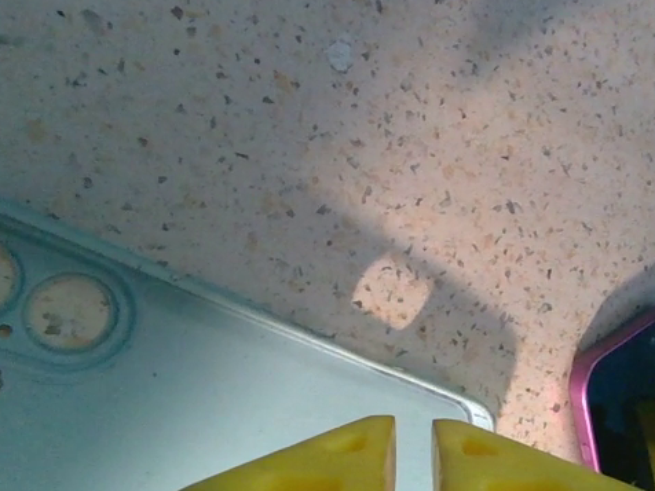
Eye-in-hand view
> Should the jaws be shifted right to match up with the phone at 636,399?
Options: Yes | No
Yes
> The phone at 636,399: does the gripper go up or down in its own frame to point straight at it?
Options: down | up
down
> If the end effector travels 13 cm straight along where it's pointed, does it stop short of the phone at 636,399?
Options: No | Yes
No
